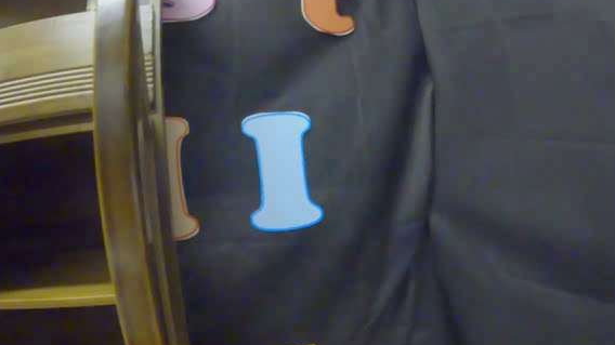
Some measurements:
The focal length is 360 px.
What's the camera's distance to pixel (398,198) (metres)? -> 0.870 metres
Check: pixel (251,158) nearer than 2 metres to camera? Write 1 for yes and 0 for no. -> 1
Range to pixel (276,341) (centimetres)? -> 75.4 centimetres
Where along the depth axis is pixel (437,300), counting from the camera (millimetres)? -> 860 millimetres
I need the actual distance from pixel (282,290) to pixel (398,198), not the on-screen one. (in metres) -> 0.394 metres
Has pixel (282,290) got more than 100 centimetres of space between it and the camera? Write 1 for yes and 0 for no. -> 0
